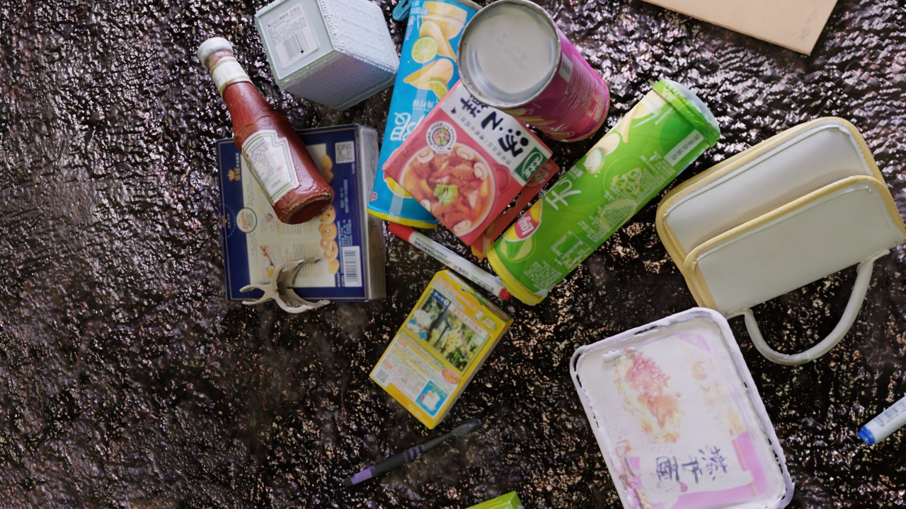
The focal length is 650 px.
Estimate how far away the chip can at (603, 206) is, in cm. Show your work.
Opposite edges: (507, 289), (700, 99)
Real size across the view ≈ 23.6 cm
Size in pixels = sqrt((700 - 507)^2 + (289 - 99)^2) = 271 px
Distance from the camera = focal length * real size / size in pixels = 650 * 23.6 / 271 = 56.6 cm
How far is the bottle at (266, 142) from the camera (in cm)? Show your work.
Opposite edges: (205, 41), (315, 217)
Real size across the view ≈ 20.7 cm
Size in pixels = sqrt((315 - 205)^2 + (217 - 41)^2) = 208 px
Distance from the camera = focal length * real size / size in pixels = 650 * 20.7 / 208 = 64.7 cm
